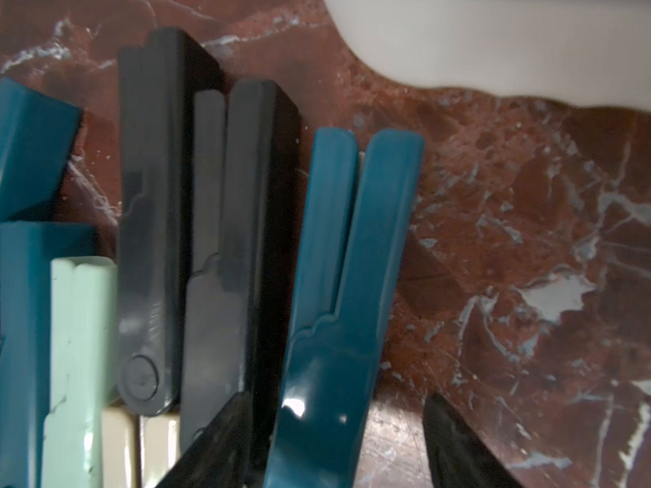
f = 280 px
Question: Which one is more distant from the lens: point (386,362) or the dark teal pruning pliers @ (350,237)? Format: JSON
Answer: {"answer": "point (386,362)"}

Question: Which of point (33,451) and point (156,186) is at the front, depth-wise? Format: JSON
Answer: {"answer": "point (156,186)"}

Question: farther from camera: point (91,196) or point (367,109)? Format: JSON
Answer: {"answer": "point (91,196)"}

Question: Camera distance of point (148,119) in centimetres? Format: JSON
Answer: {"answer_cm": 11.3}

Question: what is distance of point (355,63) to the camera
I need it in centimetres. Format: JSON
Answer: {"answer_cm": 11.4}

